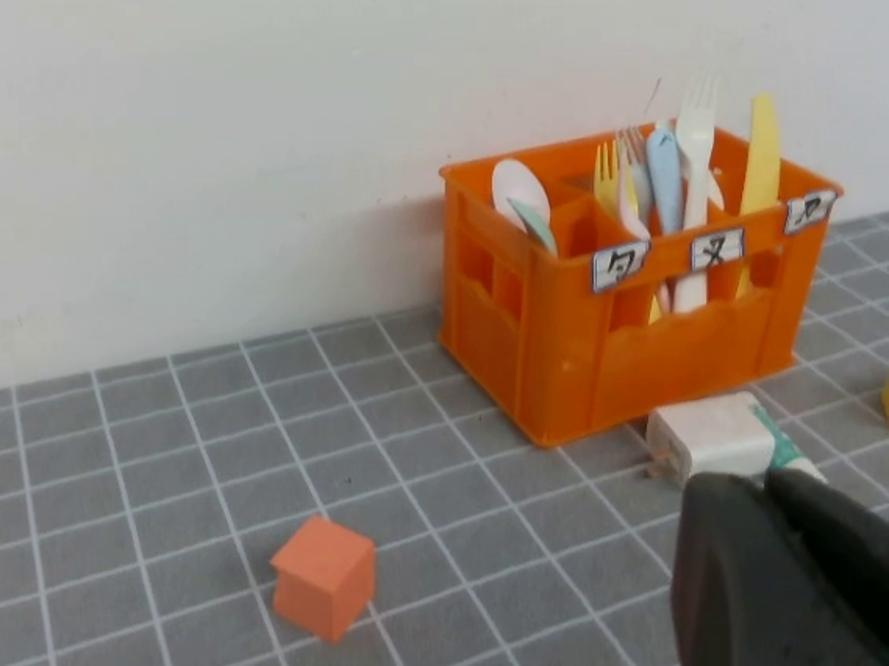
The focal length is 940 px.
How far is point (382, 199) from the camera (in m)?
0.661
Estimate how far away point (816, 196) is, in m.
0.565
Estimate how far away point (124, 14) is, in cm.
54.0
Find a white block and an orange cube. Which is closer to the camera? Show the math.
White block: pixel (713, 432), depth: about 54.9 cm
Orange cube: pixel (324, 565), depth: about 44.9 cm
Compare the depths: 44.9 < 54.9
Closer: orange cube
